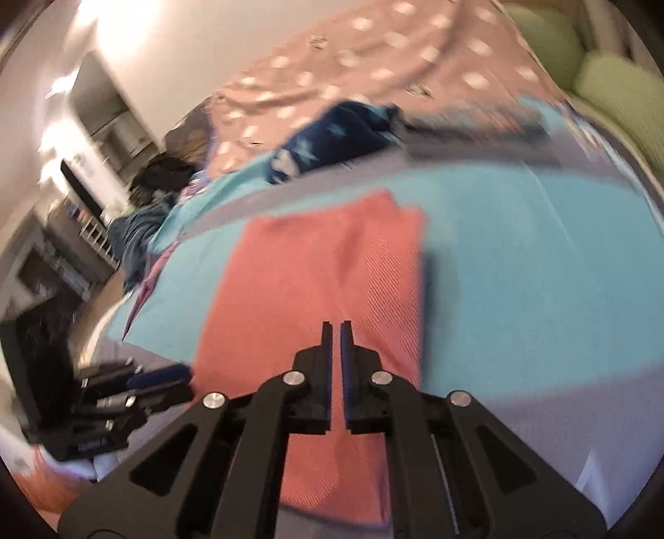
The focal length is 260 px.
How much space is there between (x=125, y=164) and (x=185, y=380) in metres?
3.96

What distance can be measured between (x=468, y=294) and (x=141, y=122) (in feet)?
7.50

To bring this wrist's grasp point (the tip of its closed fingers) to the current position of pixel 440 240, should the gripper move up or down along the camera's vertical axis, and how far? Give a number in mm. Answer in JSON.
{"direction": "up", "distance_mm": 57}

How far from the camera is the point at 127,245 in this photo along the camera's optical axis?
0.83 metres

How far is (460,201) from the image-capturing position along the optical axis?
233 mm

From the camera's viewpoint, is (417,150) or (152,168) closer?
(417,150)

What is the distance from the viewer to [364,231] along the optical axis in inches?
8.74

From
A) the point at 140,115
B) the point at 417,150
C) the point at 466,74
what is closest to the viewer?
the point at 417,150

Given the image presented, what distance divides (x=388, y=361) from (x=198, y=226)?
564 millimetres

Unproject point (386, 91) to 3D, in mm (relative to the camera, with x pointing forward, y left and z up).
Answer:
(654, -167, 539)

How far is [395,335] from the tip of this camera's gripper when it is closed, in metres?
0.04

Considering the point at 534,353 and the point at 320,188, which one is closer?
the point at 534,353

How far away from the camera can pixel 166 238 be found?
85.4cm

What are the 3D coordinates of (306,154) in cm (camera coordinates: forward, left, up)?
(46.6, 5.3, 21.4)

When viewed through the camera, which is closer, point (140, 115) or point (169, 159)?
point (169, 159)

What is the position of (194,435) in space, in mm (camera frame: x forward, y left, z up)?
(52, 40, -50)

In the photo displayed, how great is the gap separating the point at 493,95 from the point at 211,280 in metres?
0.82

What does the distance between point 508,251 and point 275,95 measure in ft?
3.51

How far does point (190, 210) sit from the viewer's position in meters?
0.80

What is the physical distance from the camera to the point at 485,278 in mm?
171

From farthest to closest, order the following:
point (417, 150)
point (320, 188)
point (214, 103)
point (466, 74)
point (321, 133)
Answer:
1. point (214, 103)
2. point (466, 74)
3. point (321, 133)
4. point (320, 188)
5. point (417, 150)

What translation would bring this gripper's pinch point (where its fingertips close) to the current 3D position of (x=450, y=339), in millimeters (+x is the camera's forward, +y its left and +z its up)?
(24, -78, -15)

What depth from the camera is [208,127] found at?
43.01 inches

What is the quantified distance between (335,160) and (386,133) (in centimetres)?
10.9

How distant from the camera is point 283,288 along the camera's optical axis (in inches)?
8.96

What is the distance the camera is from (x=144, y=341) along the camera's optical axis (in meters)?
0.32

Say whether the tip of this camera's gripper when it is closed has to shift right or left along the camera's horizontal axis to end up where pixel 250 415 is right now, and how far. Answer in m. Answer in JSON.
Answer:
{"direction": "left", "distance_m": 0.024}
